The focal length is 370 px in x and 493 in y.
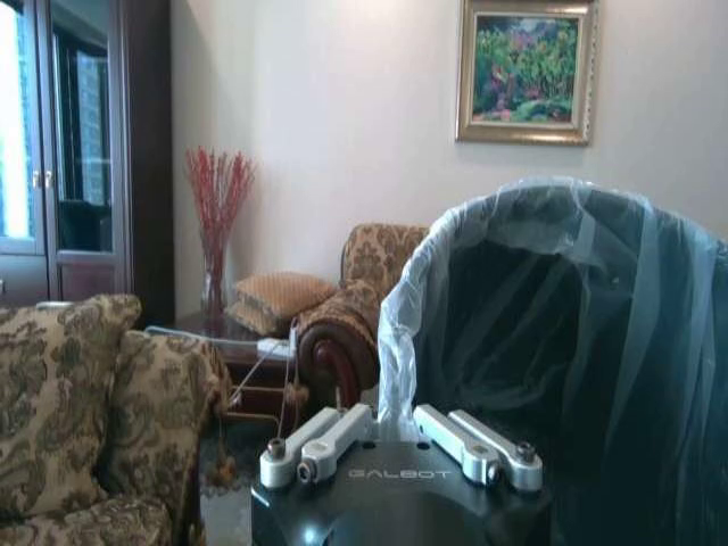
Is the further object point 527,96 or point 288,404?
point 527,96

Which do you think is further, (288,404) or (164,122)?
(164,122)

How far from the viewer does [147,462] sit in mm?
917

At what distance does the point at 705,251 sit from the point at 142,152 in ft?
8.158

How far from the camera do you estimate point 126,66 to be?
1997mm

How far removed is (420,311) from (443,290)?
0.028 metres

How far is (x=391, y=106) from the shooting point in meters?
2.371

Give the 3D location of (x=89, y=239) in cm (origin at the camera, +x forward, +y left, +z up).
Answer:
(209.8, 159.2, 16.1)

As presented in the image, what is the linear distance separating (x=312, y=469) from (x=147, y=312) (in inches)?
93.51

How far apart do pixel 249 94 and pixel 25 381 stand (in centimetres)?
187.2

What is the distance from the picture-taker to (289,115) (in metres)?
2.395

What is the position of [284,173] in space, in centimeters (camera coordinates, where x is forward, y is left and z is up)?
(241.4, 54.3, 50.8)

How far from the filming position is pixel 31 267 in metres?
2.083

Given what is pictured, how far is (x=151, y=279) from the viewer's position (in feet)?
7.298

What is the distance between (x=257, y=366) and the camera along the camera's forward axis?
156.4 cm

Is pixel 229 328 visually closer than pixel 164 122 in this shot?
Yes

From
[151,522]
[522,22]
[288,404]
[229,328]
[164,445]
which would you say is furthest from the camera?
[522,22]

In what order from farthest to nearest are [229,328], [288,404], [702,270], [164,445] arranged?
[229,328] > [288,404] > [164,445] > [702,270]

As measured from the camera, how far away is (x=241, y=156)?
7.934ft

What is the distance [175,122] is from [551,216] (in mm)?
2683

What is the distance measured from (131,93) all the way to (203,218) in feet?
2.021

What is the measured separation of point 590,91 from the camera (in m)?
2.299

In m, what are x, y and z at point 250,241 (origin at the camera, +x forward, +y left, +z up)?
(2.439, 0.774, 0.175)
